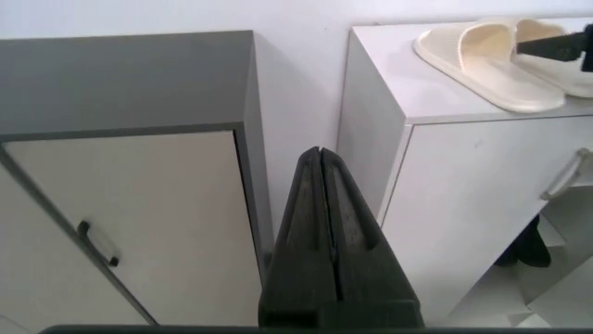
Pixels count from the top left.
[request] Find the distance between the white cabinet at (463,186) and the camera. Tell me briefly.
[reply] 35.8 cm, roughly.
[request] Give the pixel coordinates of a pale handle.
[reply] (565,174)
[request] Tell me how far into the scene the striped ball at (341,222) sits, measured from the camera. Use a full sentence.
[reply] I can't tell, because I don't see any striped ball.
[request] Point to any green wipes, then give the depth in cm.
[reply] This photo doesn't show any green wipes.
